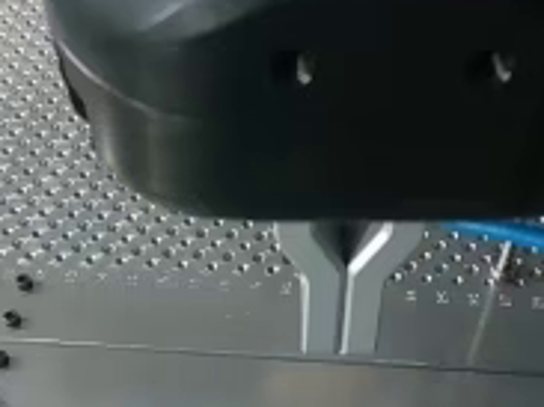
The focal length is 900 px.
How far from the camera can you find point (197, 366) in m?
0.531

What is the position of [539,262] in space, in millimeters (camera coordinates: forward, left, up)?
(596, -177, -39)

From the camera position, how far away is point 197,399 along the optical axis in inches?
20.21

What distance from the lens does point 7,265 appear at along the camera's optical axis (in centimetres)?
58.6

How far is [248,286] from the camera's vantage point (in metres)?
0.577

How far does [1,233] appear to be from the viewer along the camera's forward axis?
606mm

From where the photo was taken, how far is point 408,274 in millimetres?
587

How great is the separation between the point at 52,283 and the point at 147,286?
0.199 ft

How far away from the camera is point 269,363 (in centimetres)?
53.3

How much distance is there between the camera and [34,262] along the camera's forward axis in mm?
588

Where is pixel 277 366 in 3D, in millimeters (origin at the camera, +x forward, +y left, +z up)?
(532, -4, -97)

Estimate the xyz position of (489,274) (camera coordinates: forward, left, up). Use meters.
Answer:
(0.587, -0.142, -0.047)

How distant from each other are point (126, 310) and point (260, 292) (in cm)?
8.5

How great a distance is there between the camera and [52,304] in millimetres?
563

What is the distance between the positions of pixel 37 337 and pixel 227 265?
0.129 metres

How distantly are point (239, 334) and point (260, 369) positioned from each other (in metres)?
0.030
